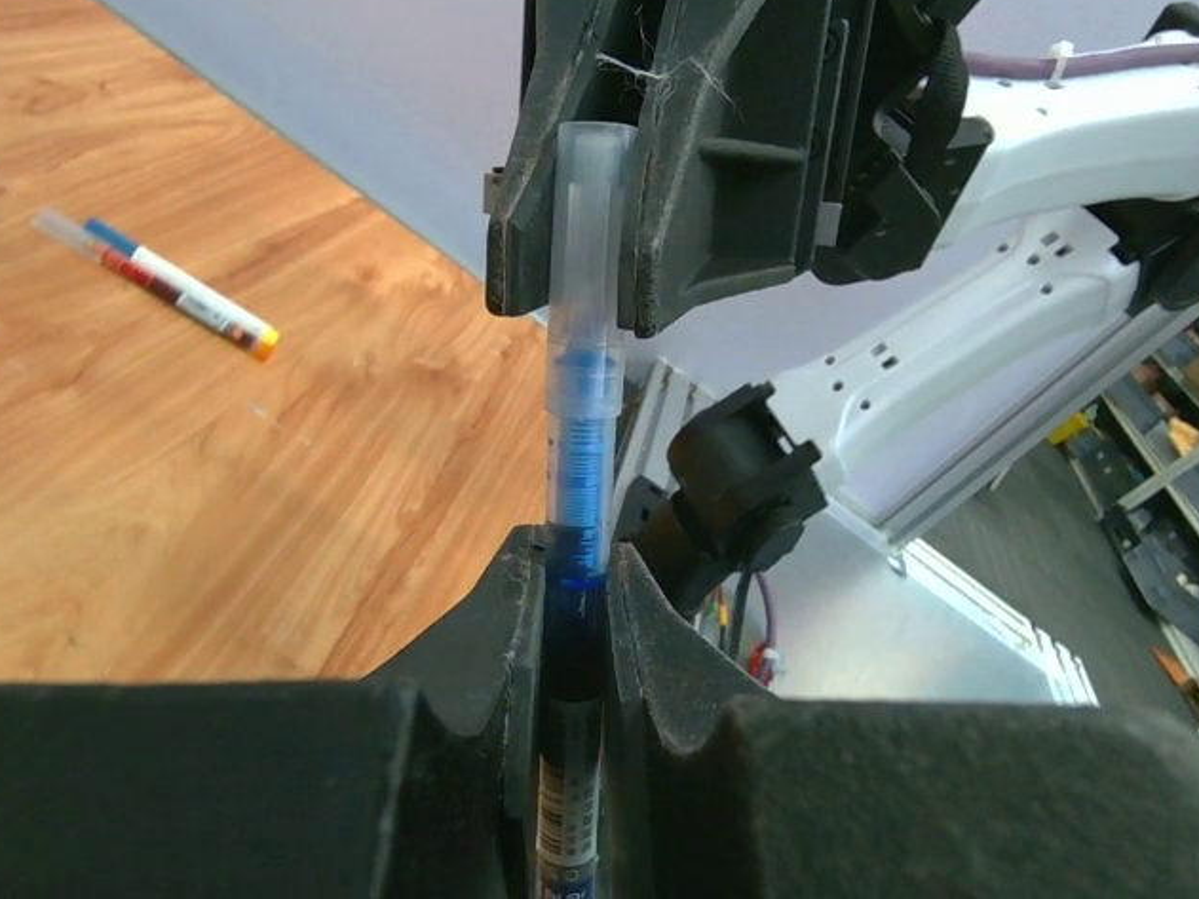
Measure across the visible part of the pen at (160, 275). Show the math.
Actual size ≈ 12.2 cm
Edge pixels: (84, 227), (272, 346)
Apparent size = √((272 − 84)² + (346 − 227)²) = 222 px
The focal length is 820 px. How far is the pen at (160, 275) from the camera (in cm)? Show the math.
Depth = focal length × actual size / apparent size = 820 × 12.2 / 222 = 45.1 cm
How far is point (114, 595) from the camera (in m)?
0.34
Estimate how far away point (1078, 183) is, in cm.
33.7
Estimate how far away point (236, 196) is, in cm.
58.6
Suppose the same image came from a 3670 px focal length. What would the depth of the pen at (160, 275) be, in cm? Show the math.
Depth = focal length × actual size / apparent size = 3670 × 12.2 / 222 = 201.7 cm
